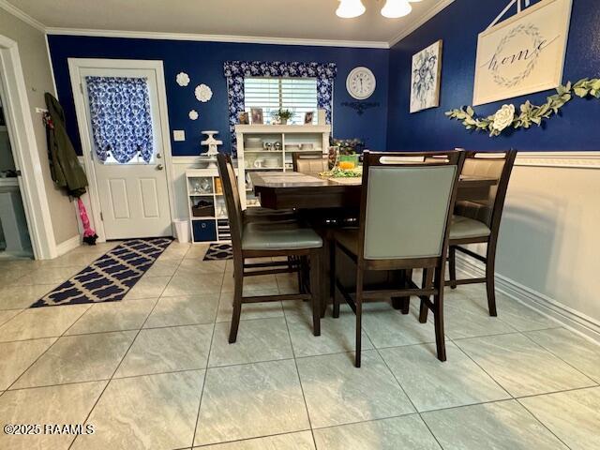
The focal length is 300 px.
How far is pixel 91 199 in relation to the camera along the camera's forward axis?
3693mm

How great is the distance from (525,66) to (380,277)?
170 centimetres

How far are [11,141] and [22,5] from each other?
1.23 meters

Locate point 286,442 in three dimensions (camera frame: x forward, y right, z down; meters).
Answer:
(1.10, -0.05, 0.79)

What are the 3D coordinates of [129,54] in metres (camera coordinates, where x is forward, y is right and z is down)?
(3.46, -1.96, -1.96)

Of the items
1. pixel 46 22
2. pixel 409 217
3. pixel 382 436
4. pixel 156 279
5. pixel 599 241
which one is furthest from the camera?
pixel 46 22

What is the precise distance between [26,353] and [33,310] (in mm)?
605

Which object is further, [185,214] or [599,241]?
[185,214]

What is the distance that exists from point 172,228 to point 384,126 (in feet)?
10.3

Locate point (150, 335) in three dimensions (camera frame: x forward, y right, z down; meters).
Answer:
(1.78, -0.88, 0.65)

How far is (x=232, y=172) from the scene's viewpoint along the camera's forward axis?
1643 millimetres

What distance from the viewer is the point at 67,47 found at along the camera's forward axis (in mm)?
3357

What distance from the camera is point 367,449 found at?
42.0 inches

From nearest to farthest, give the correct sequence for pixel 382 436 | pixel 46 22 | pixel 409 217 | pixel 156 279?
pixel 382 436 < pixel 409 217 < pixel 156 279 < pixel 46 22

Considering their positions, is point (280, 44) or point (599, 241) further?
point (280, 44)

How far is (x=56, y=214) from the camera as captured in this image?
3.29 metres

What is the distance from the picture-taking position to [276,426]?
117cm

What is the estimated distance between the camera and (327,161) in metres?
2.81

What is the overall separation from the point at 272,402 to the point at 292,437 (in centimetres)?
19

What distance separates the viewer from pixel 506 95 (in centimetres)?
216

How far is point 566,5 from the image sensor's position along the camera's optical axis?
1.72 metres

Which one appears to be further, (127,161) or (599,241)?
(127,161)

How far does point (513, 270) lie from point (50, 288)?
11.8ft
